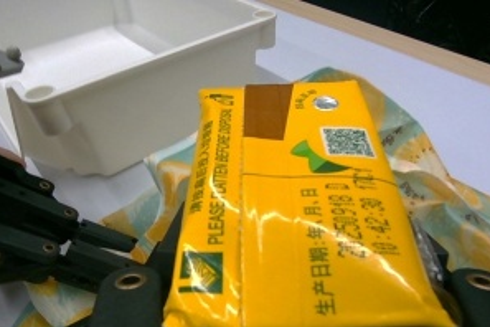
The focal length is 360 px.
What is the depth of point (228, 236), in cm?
7.5
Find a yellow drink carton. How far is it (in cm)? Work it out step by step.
Location: (302, 232)
Edges: (179, 238), (414, 238)
Apparent size = 414 − 179 = 235 px
Physical size ≈ 4.9 cm
Distance = focal length × physical size ÷ apparent size = 360 × 4.9 ÷ 235 = 7.5 cm
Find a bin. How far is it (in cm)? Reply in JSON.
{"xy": [111, 75], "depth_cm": 21.7}
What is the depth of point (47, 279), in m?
0.170
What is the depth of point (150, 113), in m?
0.255
